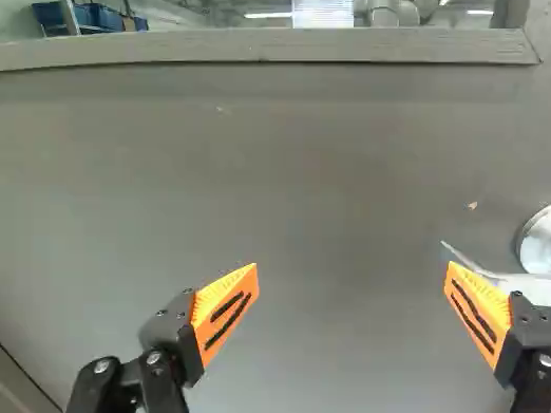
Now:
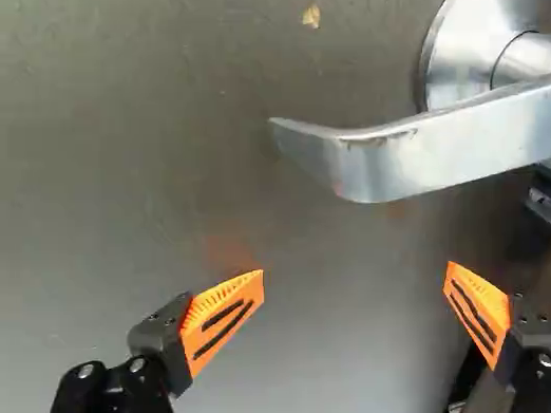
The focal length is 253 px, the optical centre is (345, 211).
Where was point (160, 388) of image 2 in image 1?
on the gripper
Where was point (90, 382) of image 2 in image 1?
on the gripper
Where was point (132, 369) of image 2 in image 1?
on the gripper
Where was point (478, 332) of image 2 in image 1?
on the gripper
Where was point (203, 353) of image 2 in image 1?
on the gripper
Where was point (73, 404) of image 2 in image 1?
on the gripper
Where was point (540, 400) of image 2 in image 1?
on the gripper
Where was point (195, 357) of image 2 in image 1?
on the gripper
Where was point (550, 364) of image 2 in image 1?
on the gripper
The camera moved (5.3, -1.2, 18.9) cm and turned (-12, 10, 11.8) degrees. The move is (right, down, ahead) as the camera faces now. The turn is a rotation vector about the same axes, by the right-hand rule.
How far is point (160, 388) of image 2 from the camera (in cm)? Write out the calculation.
In image 1: it moves with the camera, so can't triangulate
Depth: about 9.4 cm
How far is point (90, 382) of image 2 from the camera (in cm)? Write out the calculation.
In image 1: it moves with the camera, so can't triangulate
Depth: about 9.3 cm
